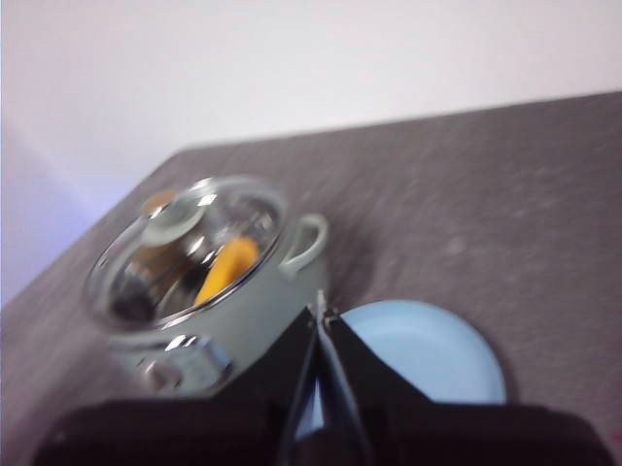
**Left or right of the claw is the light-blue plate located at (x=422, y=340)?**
right

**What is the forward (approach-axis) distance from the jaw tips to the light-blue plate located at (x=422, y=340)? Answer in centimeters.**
roughly 24.4 cm

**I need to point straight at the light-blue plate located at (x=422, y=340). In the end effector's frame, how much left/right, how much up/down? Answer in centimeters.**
10.1 cm right; 18.1 cm down

